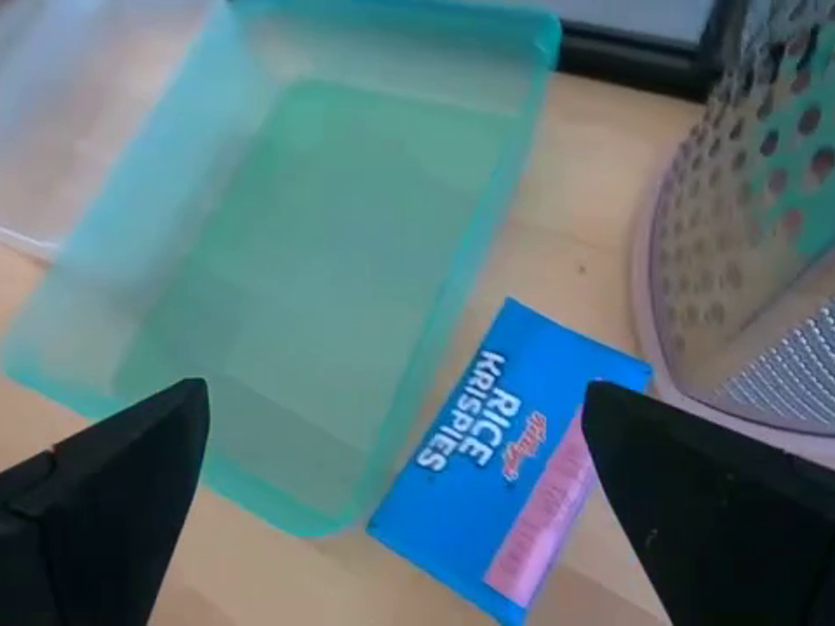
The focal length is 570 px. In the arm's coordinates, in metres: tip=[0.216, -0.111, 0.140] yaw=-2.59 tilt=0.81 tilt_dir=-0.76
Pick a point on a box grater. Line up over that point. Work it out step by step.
Box grater: pixel (771, 251)
Where the gripper would land: (467, 493)
Offset right in the picture ≈ 0.101 m
Offset up in the picture ≈ 0.055 m
Picture right, in the arm's axes = (cos(yaw), sin(yaw)) = (cos(-2.59), sin(-2.59)) = (-0.852, -0.524)
Picture up, in the arm's axes = (-sin(yaw), cos(yaw)) = (0.524, -0.852)
Move = offset right · picture right + offset up · picture up = 0.101 · (-0.852, -0.524) + 0.055 · (0.524, -0.852) = (-0.057, -0.100) m
Goal = tip + move = (0.216, -0.111) + (-0.057, -0.100) = (0.159, -0.211) m
Length of the move = √((-0.057)² + (-0.100)²) = 0.115 m
Lined up before the move (within 0.02 m)? 0.115 ≥ 0.02, so no
